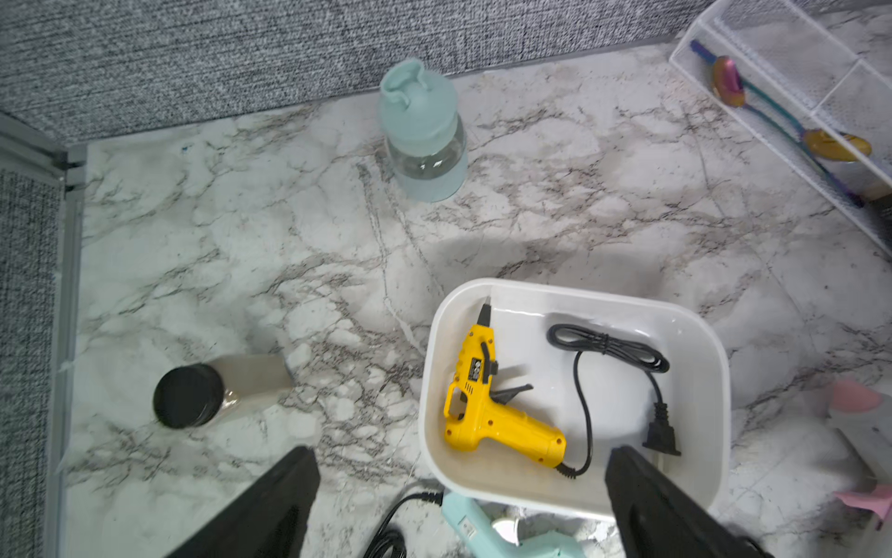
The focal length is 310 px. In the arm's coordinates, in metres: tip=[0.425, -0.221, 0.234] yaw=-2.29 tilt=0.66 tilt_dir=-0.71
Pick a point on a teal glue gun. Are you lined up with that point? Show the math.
Teal glue gun: at (472, 518)
Going straight down, the gripper lands at: (457, 387)
Error right in the picture ≈ 0.012 m
Error up in the picture ≈ -0.106 m
Picture right, in the arm's axes = (cos(yaw), sin(yaw)) = (cos(-2.29), sin(-2.29)) = (-0.659, -0.752)
Picture up, in the arm's axes = (-sin(yaw), cos(yaw)) = (0.752, -0.659)
Move = error right * picture right + error up * picture up = 0.012 * (-0.659, -0.752) + (-0.106) * (0.752, -0.659) = (-0.088, 0.061) m
New position = tip + move = (0.425, -0.221) + (-0.088, 0.061) = (0.337, -0.160) m
Length of the move = sqrt((-0.088)^2 + 0.061^2) = 0.107 m
Lined up (within 0.02 m)? 0.107 >= 0.02, so no
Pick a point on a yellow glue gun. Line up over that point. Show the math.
Yellow glue gun: at (488, 419)
Going straight down, the gripper lands at: (457, 387)
Error right in the picture ≈ 0.027 m
Error up in the picture ≈ -0.027 m
Picture right, in the arm's axes = (cos(yaw), sin(yaw)) = (cos(-2.29), sin(-2.29)) = (-0.659, -0.752)
Picture up, in the arm's axes = (-sin(yaw), cos(yaw)) = (0.752, -0.659)
Move = error right * picture right + error up * picture up = 0.027 * (-0.659, -0.752) + (-0.027) * (0.752, -0.659) = (-0.038, -0.003) m
New position = tip + move = (0.425, -0.221) + (-0.038, -0.003) = (0.387, -0.224) m
Length of the move = sqrt((-0.038)^2 + (-0.003)^2) = 0.038 m
Lined up already (within 0.02 m)? 0.038 >= 0.02, so no
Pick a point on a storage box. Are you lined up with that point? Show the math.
Storage box: at (490, 473)
Going straight down, the gripper lands at: (457, 387)
Error right in the picture ≈ 0.028 m
Error up in the picture ≈ -0.067 m
Picture right, in the arm's axes = (cos(yaw), sin(yaw)) = (cos(-2.29), sin(-2.29)) = (-0.659, -0.752)
Picture up, in the arm's axes = (-sin(yaw), cos(yaw)) = (0.752, -0.659)
Move = error right * picture right + error up * picture up = 0.028 * (-0.659, -0.752) + (-0.067) * (0.752, -0.659) = (-0.069, 0.023) m
New position = tip + move = (0.425, -0.221) + (-0.069, 0.023) = (0.356, -0.198) m
Length of the move = sqrt((-0.069)^2 + 0.023^2) = 0.073 m
Lined up (within 0.02 m)? 0.073 >= 0.02, so no
